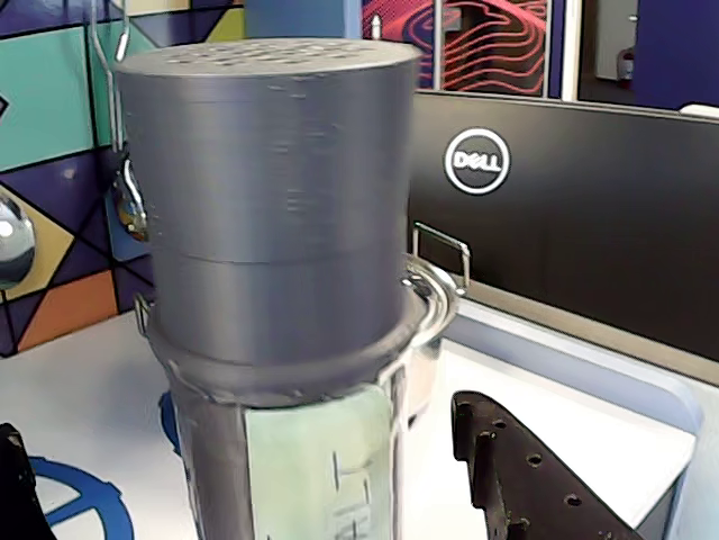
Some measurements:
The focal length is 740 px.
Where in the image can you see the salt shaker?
(270, 260)
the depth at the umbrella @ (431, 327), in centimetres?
not in view
